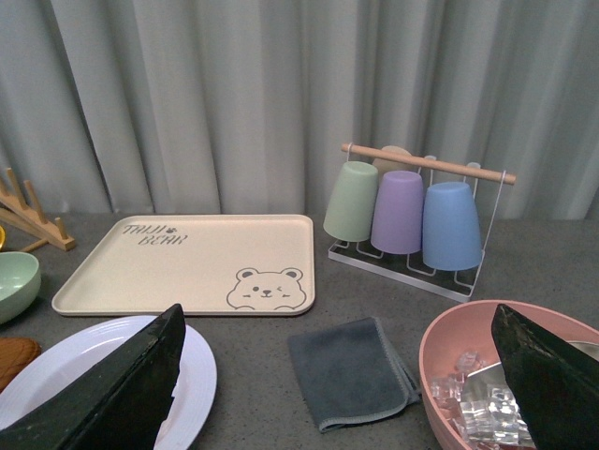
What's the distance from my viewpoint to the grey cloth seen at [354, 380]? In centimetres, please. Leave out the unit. 41.7
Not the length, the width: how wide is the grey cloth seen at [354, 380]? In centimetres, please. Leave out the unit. 12.1
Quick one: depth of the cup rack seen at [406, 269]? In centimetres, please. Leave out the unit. 59.3
